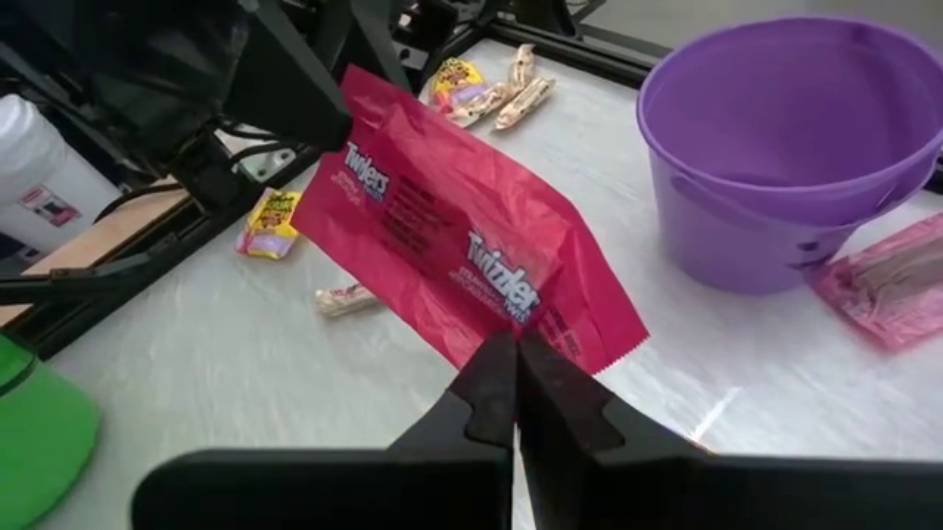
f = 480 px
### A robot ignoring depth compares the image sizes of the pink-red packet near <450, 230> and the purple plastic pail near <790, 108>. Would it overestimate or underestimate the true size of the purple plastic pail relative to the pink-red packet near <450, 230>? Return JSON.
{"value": "underestimate"}

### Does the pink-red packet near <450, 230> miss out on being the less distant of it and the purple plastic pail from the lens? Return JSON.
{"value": "no"}

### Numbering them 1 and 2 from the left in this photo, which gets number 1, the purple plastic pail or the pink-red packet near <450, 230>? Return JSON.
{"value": "the pink-red packet"}

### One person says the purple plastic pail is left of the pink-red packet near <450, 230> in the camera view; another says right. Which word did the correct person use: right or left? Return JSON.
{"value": "right"}

